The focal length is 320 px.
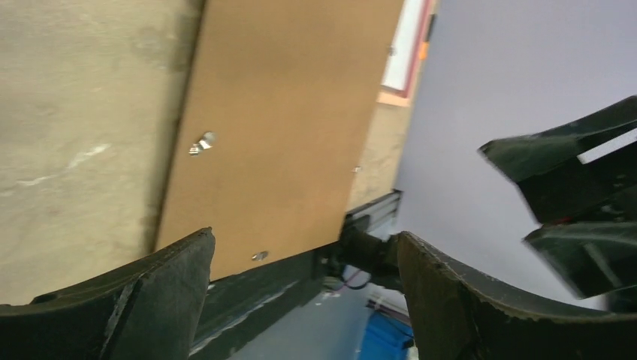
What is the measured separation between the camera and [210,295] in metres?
0.316

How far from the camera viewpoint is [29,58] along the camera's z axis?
0.151m

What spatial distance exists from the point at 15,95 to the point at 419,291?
200 millimetres

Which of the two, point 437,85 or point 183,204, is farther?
point 437,85

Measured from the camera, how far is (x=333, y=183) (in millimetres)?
438

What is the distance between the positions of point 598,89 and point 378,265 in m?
0.523

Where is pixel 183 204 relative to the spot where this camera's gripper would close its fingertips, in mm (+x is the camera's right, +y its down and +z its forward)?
(-94, -9, 85)

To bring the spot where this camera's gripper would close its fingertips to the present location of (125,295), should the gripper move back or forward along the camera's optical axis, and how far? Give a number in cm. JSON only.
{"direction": "back", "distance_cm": 7.1}

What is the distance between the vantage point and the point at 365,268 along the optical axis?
1.722ft

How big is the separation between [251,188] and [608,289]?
27.1cm

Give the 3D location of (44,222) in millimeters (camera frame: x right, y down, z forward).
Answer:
(-154, 22, 176)

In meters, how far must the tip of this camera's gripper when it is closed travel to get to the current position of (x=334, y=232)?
0.351

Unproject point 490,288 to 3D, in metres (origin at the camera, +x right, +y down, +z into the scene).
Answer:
(0.042, 0.027, 0.081)

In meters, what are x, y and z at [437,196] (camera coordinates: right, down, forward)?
(0.272, 0.031, 0.768)

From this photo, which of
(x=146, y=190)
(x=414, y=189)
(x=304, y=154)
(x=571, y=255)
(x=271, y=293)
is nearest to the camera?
(x=571, y=255)

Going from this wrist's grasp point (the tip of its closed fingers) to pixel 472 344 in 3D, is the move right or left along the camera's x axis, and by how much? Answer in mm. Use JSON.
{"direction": "right", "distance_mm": 44}

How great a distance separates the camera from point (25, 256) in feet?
0.568

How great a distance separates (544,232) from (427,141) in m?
0.606

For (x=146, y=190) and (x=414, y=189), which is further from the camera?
(x=414, y=189)

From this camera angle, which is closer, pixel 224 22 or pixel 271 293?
pixel 224 22

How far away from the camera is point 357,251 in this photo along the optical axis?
528 millimetres

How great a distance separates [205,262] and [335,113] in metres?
0.282

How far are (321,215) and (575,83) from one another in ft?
1.829

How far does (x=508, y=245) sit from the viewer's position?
27.48 inches

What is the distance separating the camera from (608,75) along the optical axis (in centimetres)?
57.7

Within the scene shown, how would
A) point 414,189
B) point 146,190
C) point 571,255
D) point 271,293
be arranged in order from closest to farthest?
point 571,255 < point 146,190 < point 271,293 < point 414,189

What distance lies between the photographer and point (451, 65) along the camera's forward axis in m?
0.709
